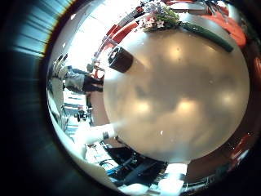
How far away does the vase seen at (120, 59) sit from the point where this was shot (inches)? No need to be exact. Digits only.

9

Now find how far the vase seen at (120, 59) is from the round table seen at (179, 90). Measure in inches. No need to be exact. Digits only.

11

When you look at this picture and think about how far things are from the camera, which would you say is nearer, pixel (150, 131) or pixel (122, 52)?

pixel (150, 131)

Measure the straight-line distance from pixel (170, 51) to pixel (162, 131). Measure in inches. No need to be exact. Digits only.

12

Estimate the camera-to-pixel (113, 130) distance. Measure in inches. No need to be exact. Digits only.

11

